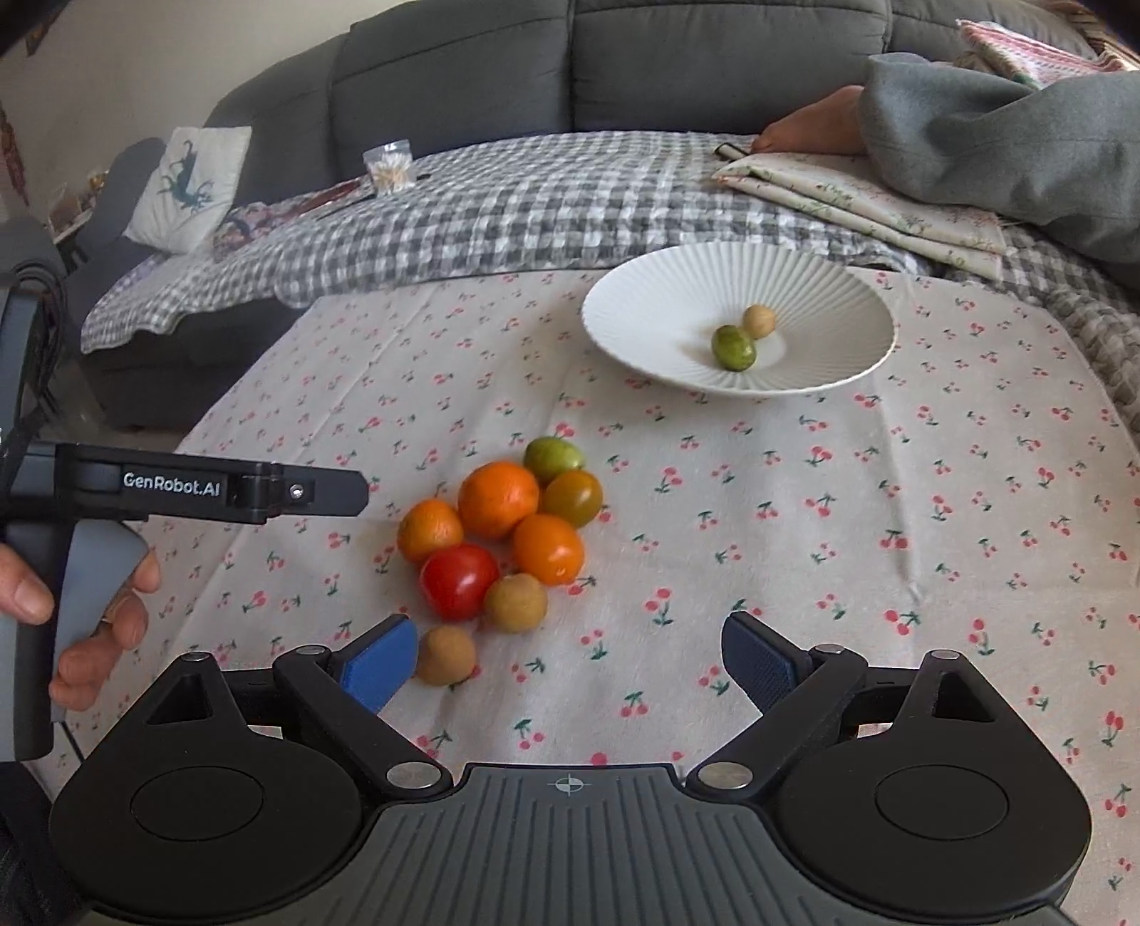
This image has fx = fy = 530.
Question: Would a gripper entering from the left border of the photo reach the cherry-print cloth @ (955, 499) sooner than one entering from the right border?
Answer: No

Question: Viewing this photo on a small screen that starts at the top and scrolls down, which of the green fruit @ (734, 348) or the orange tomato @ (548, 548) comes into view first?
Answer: The green fruit

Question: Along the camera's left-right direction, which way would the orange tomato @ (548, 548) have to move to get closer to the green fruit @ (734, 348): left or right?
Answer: Right

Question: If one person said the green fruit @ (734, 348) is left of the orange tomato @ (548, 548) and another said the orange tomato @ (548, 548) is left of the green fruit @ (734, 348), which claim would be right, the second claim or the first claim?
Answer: The second claim

